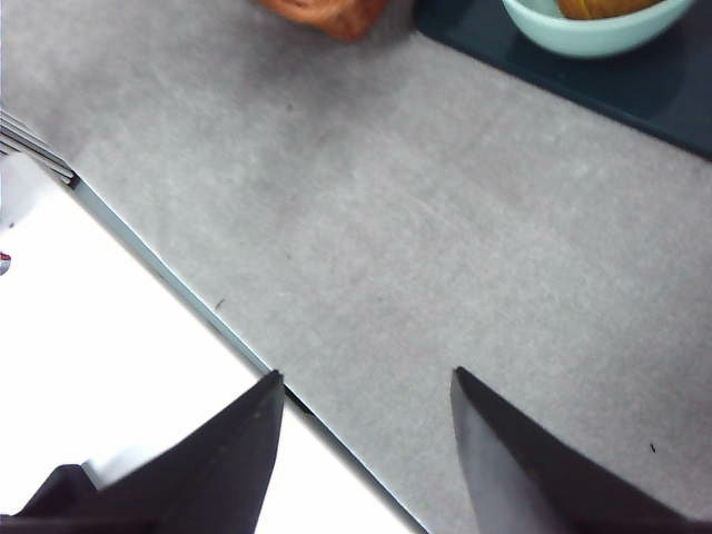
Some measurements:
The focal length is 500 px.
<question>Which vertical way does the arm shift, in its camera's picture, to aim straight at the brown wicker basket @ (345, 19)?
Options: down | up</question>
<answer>up</answer>
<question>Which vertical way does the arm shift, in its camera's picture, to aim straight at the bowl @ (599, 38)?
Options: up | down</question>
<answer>up</answer>
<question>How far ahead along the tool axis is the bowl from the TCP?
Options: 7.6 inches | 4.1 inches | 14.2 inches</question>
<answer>7.6 inches</answer>
